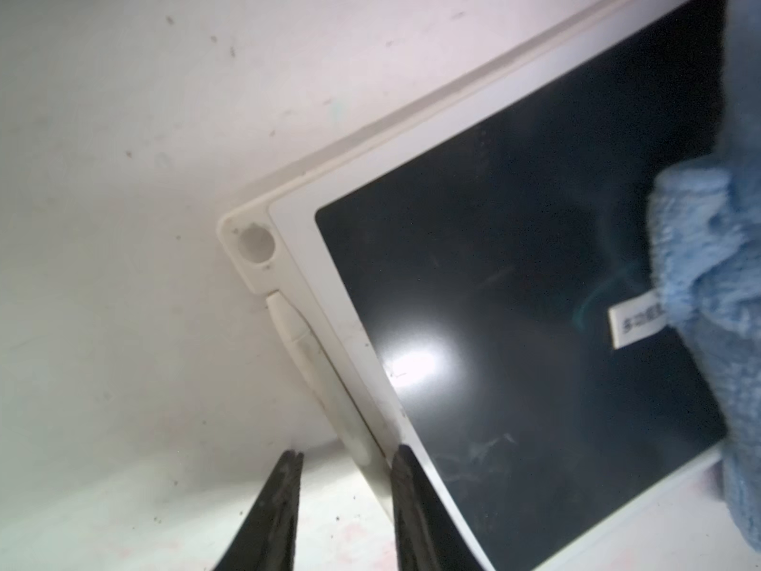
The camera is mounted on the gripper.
Operator: Is the blue cloth near (721, 199) located on the left relative to the gripper in this image? Yes or no?
Robot: No
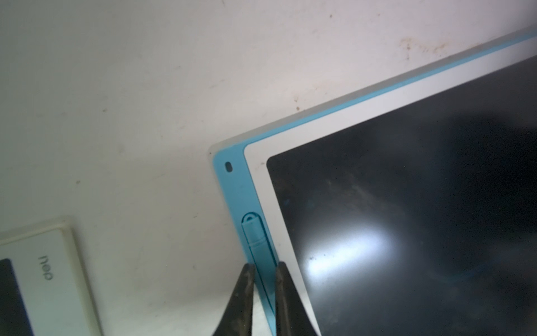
Operator: Is the blue-framed tablet near (381, 190) located on the left relative to the gripper in this image? Yes or no?
Robot: No
